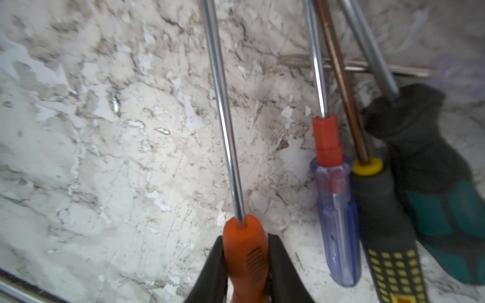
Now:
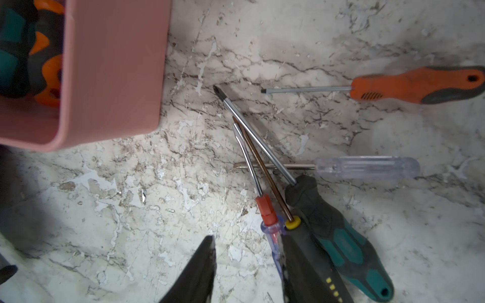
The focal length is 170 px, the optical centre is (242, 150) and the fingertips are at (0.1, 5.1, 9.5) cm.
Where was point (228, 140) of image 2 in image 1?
[274, 6]
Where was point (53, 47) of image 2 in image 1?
out of view
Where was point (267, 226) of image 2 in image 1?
[324, 166]
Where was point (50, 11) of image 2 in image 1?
out of view
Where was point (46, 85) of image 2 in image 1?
out of view
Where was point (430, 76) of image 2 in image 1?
out of view
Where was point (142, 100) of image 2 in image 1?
out of view
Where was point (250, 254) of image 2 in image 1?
[281, 205]
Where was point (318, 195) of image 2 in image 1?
[438, 121]
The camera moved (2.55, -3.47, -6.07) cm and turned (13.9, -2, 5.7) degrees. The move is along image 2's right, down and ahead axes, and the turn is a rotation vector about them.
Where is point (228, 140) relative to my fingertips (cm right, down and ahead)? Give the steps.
Match in image 1: (274, 6)
Lens distortion: small
With the camera's turn undone = (274, 6) rotated by (-13.9, 2, -5.7) degrees = (264, 63)
Disparity in y = 63 - 140 = -77 px
Pixels from centre = 63 - 150 = -87 px
Depth = (focal length * move down - pixels from centre * move ahead) / disparity = (170 * (-3.47) - (-87) * (-6.07)) / (-77) = (-589.9 - 528.09) / (-77) = -1117.99 / (-77) = 14.5 cm
Right of the camera = (x - centre x) * depth / focal length = (228 - 242) * 14.5 / 170 = -1.2 cm
Down from the camera = (y - centre y) * depth / focal length = (140 - 150) * 14.5 / 170 = -0.9 cm
Offset = (right, down, depth) - fingertips = (-1.2, -0.9, 14.5) - (0.1, 5.1, 9.5) = (-1.3, -6.0, 5.0) cm
Between the fingers? no
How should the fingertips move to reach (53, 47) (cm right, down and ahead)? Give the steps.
Match in image 1: out of view, so can't triangulate
Depth ~ 12.7 cm
Right of the camera ~ -14.2 cm
Down from the camera ~ -7.2 cm
Offset = (right, down, depth) - fingertips = (-14.2, -7.2, 12.7) - (0.1, 5.1, 9.5) = (-14.3, -12.3, 3.2) cm
Between the fingers? no
